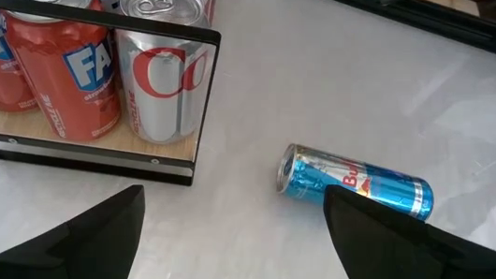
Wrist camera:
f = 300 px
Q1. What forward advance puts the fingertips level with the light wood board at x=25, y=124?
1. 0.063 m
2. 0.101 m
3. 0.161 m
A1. 3

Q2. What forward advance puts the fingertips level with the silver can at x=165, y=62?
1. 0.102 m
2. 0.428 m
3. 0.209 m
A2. 1

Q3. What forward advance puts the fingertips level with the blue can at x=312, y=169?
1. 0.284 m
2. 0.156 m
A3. 2

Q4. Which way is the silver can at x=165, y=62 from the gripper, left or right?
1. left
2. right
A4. 1

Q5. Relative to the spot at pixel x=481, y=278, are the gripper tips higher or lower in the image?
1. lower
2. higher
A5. 2

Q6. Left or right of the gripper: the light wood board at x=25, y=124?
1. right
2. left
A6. 2

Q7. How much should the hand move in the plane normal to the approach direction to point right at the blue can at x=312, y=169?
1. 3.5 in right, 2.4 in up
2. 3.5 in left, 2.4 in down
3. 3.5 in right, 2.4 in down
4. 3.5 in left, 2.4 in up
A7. 3

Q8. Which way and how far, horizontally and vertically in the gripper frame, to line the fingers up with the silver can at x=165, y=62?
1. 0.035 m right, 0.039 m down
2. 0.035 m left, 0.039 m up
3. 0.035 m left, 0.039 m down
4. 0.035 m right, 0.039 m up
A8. 2

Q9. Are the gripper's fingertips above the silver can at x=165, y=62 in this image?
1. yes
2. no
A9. 2

